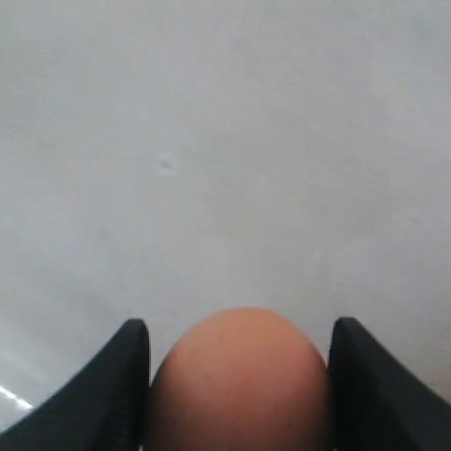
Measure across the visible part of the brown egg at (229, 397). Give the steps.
Real size ≈ 3.6 cm
Edge pixels: (149, 397), (329, 397)
Size in the image = 329 - 149 = 180 px
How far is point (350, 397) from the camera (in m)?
0.100
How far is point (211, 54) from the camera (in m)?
0.146
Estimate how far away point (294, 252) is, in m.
0.167
